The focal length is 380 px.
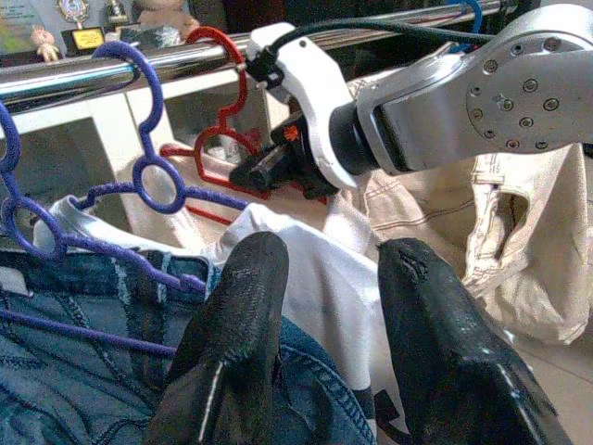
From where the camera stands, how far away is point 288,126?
0.811ft

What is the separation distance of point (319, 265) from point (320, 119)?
0.294ft

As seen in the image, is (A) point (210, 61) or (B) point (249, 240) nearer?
(B) point (249, 240)

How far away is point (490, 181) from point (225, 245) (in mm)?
369

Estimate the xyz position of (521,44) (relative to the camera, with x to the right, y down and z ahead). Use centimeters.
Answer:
(9.4, -7.6, 15.6)

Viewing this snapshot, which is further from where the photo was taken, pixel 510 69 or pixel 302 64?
pixel 302 64

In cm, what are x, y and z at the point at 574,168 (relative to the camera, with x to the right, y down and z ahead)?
(36.9, -7.6, 49.8)

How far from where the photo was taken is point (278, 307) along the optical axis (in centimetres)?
7.6

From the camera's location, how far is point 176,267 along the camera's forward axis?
204 mm

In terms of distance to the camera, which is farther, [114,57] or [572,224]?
[572,224]

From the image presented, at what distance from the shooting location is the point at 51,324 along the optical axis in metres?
0.217

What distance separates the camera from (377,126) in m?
0.213

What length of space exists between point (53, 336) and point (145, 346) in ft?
0.191

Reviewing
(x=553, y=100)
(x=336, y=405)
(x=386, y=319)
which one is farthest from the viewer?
(x=336, y=405)

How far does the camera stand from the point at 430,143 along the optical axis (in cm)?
20.4

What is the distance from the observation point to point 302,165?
0.828ft

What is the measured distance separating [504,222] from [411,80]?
40.5 centimetres

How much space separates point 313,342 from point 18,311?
0.587 ft

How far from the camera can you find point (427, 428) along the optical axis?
0.217 ft

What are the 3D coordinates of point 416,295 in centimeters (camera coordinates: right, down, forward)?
(2.2, 1.4, 7.2)

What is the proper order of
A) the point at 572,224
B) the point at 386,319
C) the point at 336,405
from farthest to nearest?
the point at 572,224 → the point at 336,405 → the point at 386,319

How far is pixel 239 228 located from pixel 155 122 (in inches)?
2.87

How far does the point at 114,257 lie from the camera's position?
0.202 m
